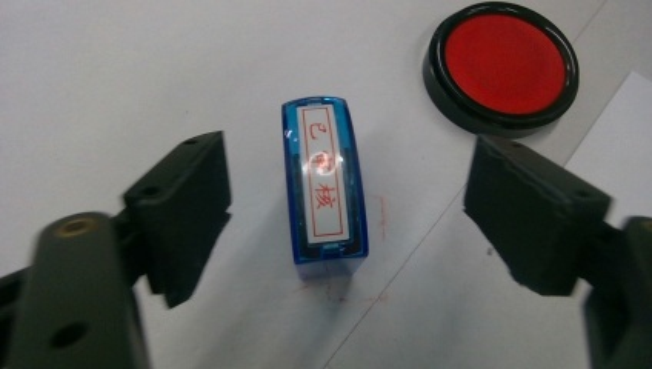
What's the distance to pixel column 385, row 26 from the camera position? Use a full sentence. In this image, the depth of pixel column 385, row 26 is roughly 0.172 metres.
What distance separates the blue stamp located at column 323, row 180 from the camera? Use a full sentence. The estimated depth of the blue stamp located at column 323, row 180 from the camera is 0.087 metres.
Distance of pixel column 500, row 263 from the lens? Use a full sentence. Pixel column 500, row 263 appears at a camera distance of 0.134 metres.
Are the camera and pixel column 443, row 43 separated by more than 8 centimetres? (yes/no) Yes
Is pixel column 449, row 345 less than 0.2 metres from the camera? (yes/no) Yes
